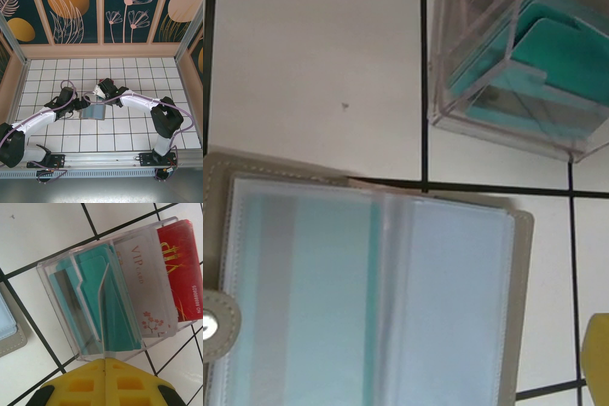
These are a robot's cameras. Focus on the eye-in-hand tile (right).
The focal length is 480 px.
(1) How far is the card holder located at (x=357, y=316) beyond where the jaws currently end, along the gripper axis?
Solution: About 7.0cm.
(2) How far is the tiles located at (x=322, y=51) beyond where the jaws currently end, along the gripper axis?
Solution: About 13.1cm.
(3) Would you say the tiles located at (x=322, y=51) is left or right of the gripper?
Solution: Left.
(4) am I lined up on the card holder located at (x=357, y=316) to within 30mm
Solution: Nope.
